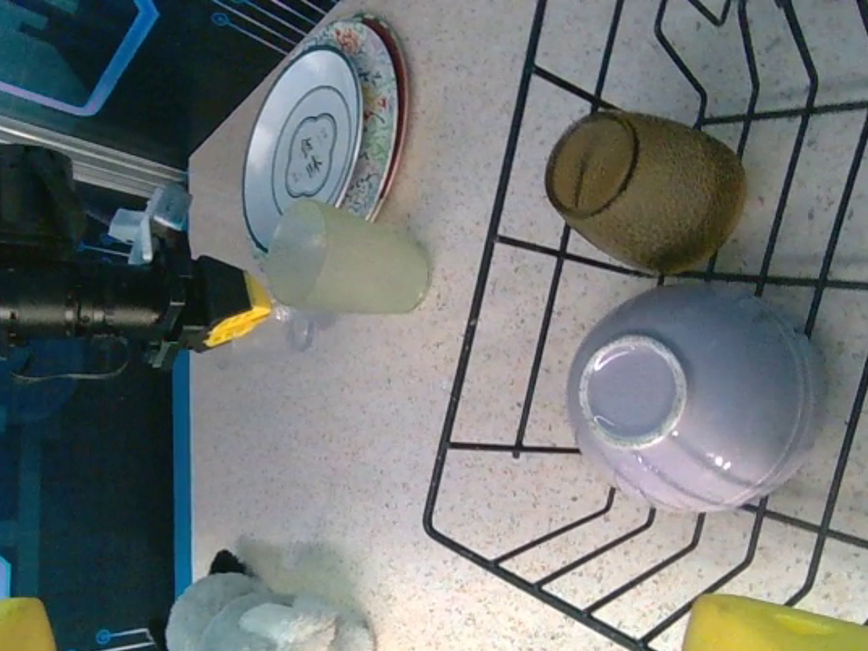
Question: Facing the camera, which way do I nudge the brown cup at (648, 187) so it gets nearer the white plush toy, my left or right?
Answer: right

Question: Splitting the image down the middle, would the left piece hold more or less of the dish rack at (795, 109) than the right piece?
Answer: less

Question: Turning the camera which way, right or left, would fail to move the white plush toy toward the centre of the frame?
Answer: right

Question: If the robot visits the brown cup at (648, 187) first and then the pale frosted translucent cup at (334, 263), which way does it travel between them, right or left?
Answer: left

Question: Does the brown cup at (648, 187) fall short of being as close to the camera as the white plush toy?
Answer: no

